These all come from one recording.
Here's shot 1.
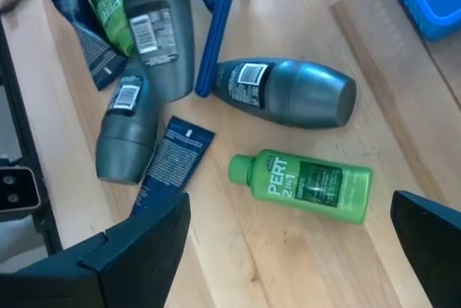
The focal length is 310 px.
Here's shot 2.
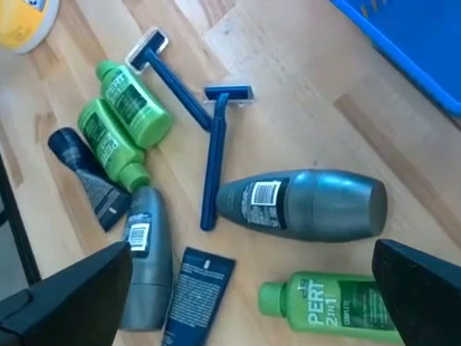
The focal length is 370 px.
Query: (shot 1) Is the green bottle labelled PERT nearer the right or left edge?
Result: Right.
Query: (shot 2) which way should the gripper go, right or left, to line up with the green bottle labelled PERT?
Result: Left.
